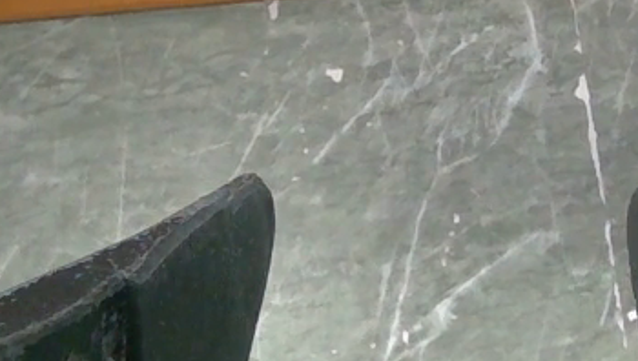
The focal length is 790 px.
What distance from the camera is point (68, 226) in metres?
0.535

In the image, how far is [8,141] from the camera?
0.562 m

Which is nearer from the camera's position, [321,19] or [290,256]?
[290,256]

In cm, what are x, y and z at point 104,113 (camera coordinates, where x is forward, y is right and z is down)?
(56.4, -13.9, -4.6)

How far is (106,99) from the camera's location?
56.9 cm

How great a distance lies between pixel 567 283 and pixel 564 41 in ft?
0.606

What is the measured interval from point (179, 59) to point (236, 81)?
1.73 inches

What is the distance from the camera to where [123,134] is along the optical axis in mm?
557

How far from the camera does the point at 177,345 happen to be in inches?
4.36

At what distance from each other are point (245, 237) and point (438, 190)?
1.305 feet

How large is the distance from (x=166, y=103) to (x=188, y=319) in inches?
18.25

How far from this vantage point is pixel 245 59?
22.59 inches

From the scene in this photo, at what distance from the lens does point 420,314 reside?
494 millimetres

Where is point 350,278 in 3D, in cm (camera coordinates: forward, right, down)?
(50.7, 2.2, 6.0)

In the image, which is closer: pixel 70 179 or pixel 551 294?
pixel 551 294

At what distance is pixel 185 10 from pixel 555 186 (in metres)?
0.295

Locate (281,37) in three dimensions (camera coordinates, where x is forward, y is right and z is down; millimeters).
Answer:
(579, -25, -104)

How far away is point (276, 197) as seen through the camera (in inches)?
20.91

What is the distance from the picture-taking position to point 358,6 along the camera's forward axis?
586 mm

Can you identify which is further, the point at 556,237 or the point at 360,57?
the point at 360,57

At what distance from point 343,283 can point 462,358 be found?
86 mm
